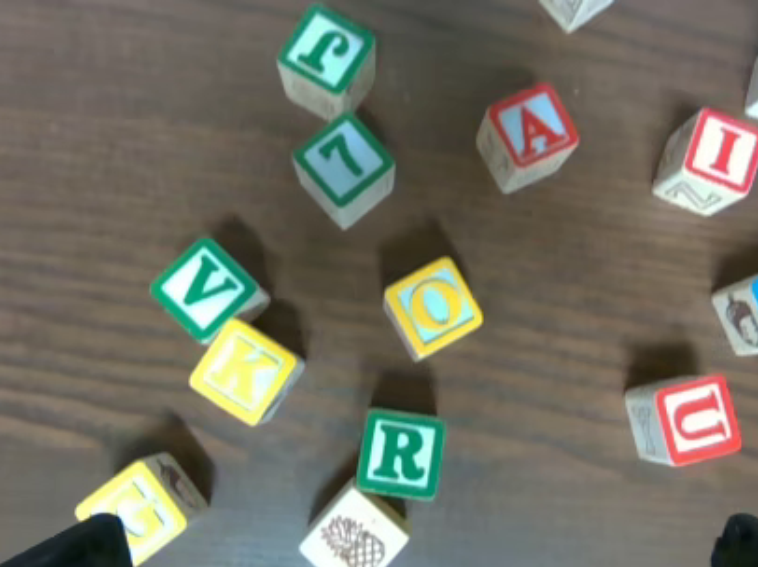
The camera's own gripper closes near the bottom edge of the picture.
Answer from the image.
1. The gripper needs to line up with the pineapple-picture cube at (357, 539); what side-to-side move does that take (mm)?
left 21
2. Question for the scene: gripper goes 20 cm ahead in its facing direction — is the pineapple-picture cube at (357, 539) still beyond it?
nope
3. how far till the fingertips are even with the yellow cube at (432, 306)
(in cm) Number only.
14.3
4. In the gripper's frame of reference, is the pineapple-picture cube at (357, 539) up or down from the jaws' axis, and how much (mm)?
down 92
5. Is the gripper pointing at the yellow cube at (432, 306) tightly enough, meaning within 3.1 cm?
yep
